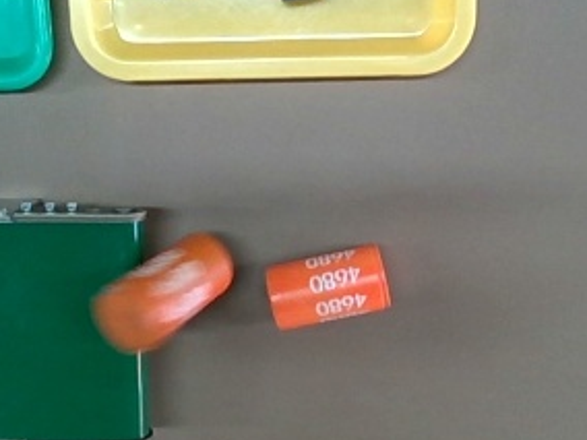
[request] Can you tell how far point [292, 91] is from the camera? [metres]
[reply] Around 0.553 metres
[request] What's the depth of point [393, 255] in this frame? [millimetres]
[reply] Around 576 millimetres
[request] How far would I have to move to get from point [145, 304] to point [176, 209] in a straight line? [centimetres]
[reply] Around 9.6 centimetres
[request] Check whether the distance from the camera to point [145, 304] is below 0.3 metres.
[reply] Nope
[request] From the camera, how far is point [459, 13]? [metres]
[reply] Around 0.526 metres
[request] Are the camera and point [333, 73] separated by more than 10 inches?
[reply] Yep
